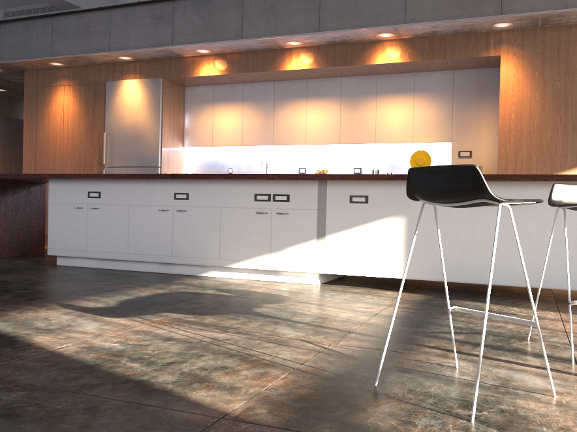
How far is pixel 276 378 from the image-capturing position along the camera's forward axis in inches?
88.3

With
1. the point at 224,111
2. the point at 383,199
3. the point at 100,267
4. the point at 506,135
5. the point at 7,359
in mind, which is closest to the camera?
the point at 7,359

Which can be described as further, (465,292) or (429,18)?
(429,18)

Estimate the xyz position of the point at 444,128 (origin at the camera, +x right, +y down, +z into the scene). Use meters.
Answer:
(1.95, -1.10, 7.18)

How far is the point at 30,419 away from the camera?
1.78 m

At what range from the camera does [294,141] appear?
26.1 ft

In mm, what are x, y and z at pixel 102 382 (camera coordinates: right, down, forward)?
(-689, 618, 2164)

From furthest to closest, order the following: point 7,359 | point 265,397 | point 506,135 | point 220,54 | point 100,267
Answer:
point 220,54 > point 506,135 > point 100,267 > point 7,359 > point 265,397

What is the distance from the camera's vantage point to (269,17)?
695 cm

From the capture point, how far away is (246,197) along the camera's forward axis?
17.3ft

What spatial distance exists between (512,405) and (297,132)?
625 cm

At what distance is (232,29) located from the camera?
7.15 metres

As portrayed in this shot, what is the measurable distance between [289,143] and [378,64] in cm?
168

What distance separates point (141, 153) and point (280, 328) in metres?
5.60

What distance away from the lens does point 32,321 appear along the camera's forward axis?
10.6 ft

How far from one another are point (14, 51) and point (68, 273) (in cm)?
467

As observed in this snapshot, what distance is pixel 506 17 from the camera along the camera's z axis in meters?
5.99

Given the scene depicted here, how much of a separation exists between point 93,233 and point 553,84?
5.12m

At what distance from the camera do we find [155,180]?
18.5 ft

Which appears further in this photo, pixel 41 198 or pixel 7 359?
pixel 41 198

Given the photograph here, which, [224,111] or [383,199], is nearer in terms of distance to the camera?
[383,199]

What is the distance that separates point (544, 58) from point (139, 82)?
5264 millimetres

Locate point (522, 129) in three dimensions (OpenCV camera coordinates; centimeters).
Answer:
(258, -95, 631)
